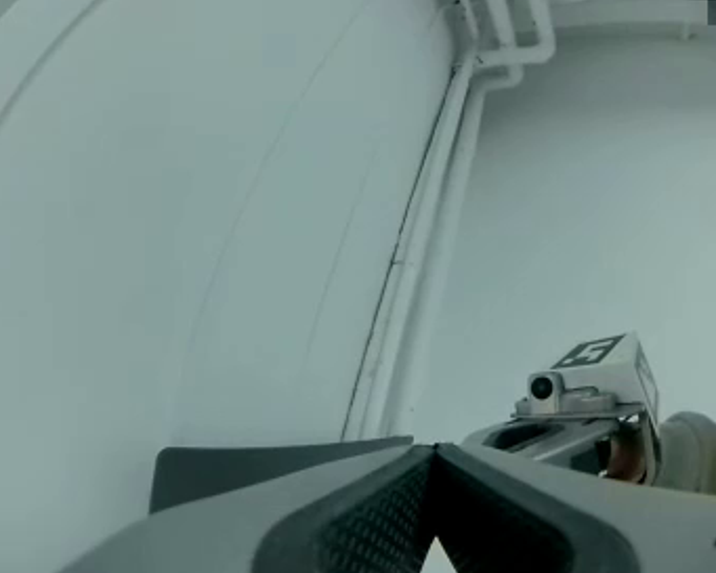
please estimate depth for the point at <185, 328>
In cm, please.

Around 57.9 cm.

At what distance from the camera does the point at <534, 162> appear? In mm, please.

Maybe 1224 mm.

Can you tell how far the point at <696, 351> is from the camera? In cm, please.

About 68.1 cm.

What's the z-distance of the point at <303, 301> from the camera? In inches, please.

Approximately 31.5 in.

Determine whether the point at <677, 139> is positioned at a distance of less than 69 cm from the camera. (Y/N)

N

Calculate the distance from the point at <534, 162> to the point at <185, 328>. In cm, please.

They're about 142.3 cm apart.

